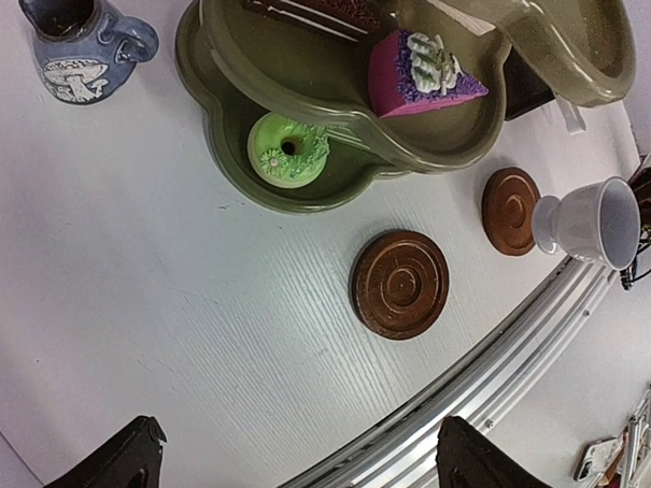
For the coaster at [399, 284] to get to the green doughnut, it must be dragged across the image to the left.
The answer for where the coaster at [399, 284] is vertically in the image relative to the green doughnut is down.
